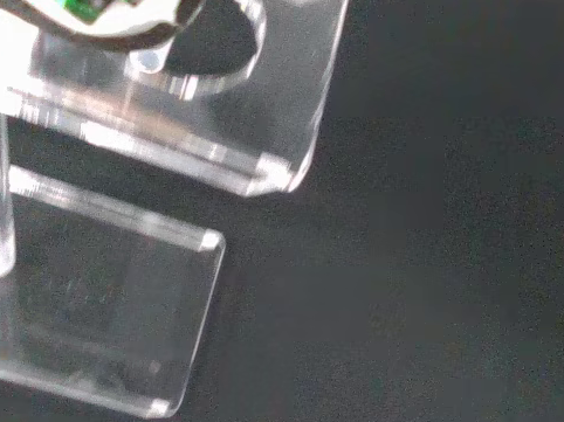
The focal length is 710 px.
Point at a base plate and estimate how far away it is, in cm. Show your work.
Location: (95, 320)
Edge pixels: (18, 383), (73, 187)
Span in pixels = sqrt((73 - 18)^2 + (383 - 187)^2) = 204 px
Physical span ≈ 10.3 cm
Distance = focal length * physical span / span in pixels = 710 * 10.3 / 204 = 35.8 cm
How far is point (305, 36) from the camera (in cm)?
19.9
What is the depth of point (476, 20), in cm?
52.4
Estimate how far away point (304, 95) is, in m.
0.19
